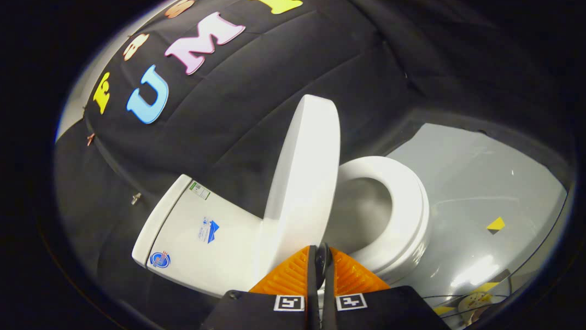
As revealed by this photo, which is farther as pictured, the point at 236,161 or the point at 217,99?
the point at 236,161

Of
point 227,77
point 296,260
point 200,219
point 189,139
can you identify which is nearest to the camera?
point 296,260

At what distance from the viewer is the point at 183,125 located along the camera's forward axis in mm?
783

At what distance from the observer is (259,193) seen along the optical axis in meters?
1.01

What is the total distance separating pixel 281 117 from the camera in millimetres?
801

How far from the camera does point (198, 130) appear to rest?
0.81 meters

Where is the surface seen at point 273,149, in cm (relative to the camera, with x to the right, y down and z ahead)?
(-9.7, -9.0, 87.7)

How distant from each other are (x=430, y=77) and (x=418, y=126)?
0.32 metres

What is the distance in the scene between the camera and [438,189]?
438 mm

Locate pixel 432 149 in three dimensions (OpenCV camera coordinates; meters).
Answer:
(0.567, -0.084, 0.577)

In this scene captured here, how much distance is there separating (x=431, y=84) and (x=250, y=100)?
2.856 ft

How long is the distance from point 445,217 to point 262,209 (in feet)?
3.13

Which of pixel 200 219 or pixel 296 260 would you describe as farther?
pixel 200 219

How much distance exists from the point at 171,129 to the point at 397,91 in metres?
1.21

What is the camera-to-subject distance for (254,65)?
0.67m

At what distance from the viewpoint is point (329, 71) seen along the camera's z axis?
701mm

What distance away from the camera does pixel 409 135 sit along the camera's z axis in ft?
2.52

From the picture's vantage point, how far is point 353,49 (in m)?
0.65

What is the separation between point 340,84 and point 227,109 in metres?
0.54

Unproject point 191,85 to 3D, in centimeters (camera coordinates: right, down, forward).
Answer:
(-50.5, -44.3, 68.5)

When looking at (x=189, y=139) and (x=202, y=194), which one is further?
(x=189, y=139)

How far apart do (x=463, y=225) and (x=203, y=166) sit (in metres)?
1.14

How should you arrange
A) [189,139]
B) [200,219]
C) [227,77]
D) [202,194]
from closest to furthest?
1. [200,219]
2. [202,194]
3. [227,77]
4. [189,139]
